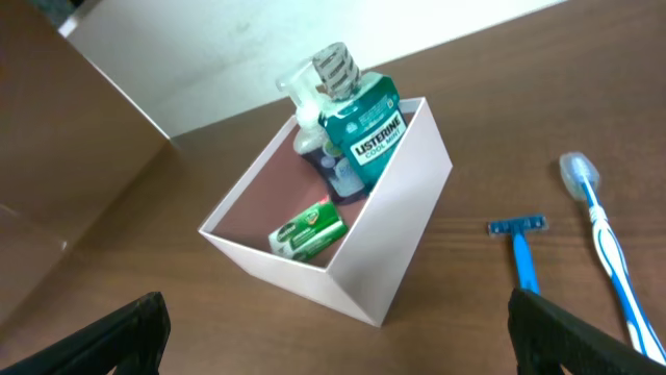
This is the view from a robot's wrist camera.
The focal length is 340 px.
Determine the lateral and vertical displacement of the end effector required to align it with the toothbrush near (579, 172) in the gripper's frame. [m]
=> right 0.196 metres, then down 0.029 metres
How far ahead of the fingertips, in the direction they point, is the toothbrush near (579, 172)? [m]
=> ~0.176 metres
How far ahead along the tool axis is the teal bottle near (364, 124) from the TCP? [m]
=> ~0.226 metres
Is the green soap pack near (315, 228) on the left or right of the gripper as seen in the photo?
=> left
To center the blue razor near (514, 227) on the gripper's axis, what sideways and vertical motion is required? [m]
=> right 0.149 metres, then down 0.073 metres
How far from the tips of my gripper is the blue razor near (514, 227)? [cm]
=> ~23.3 centimetres
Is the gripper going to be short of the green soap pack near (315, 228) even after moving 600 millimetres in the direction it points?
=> no
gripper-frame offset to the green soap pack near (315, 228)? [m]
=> left 0.017 metres, then down 0.125 metres, then forward 0.247 metres
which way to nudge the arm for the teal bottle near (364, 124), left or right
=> right
